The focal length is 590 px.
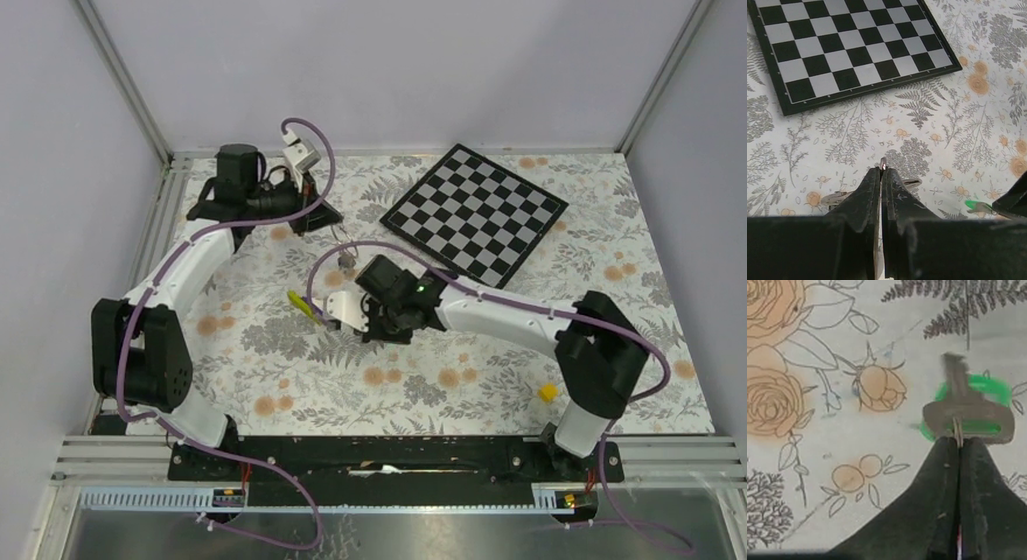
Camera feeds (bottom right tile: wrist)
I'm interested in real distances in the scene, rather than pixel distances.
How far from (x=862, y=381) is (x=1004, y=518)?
0.409 feet

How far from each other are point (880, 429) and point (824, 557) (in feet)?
0.603

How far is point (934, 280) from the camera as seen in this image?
0.194 meters

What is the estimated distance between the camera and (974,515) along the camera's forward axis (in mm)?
93

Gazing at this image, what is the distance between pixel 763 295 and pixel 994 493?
4.74 inches

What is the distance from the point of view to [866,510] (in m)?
0.236

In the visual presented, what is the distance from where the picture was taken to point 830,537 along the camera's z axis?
0.241m

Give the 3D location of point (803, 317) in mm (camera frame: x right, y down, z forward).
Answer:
(-27, -34, 198)

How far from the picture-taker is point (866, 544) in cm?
8.3

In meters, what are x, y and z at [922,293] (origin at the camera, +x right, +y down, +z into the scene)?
(0.012, -0.042, 0.195)

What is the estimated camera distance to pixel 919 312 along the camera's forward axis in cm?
19.9

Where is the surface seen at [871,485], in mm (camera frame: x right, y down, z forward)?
(-5, 25, 231)

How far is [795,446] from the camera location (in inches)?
8.69

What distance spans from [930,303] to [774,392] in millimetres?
62

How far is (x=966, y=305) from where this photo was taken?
0.198 m

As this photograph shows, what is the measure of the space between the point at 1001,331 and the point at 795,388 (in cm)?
7.5

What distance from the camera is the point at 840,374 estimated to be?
8.20 inches

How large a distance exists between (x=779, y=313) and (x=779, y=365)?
0.018 metres
